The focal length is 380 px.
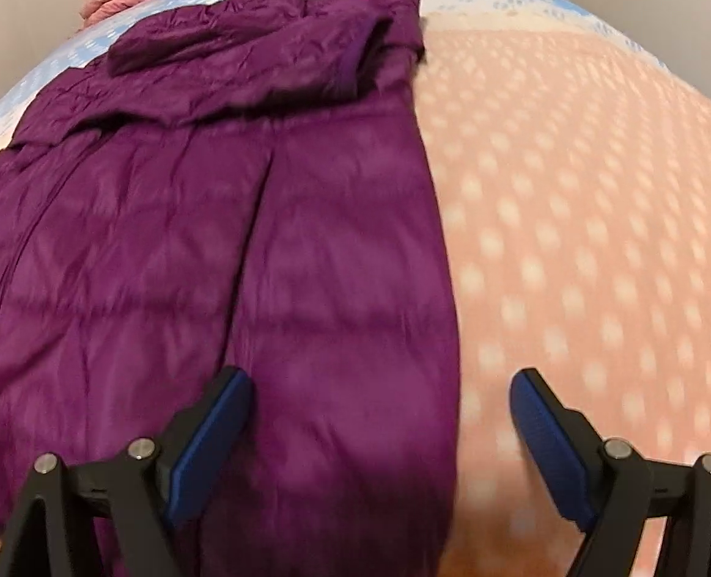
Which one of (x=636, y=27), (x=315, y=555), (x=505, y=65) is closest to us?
(x=315, y=555)

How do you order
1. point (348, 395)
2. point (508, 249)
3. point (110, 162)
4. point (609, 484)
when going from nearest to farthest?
point (609, 484), point (348, 395), point (508, 249), point (110, 162)

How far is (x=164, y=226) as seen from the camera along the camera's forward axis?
0.133 m

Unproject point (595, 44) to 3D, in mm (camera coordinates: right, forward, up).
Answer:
(238, 259, 244)

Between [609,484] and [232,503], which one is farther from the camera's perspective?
[232,503]

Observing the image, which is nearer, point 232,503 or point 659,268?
point 232,503

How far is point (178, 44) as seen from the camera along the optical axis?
0.743ft

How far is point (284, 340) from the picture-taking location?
0.111 m

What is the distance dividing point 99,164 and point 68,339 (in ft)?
0.347

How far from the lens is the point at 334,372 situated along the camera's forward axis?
10.5 centimetres

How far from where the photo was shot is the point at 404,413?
97 mm

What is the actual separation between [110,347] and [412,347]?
0.322 feet

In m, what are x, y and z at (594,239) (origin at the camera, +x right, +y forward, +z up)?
(0.095, 0.126, 0.019)

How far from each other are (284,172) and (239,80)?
0.099 metres

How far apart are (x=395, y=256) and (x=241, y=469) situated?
0.081m

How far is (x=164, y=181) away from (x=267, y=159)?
0.164 feet

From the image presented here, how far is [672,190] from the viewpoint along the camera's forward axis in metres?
0.135

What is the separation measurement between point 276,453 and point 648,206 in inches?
7.06

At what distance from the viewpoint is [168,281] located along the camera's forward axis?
118 mm

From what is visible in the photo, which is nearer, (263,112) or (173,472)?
(173,472)

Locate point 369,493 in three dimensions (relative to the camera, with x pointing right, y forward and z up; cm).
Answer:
(0.3, 8.6, -5.2)

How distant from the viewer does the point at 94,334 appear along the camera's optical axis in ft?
0.357

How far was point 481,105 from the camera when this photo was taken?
18.7 centimetres
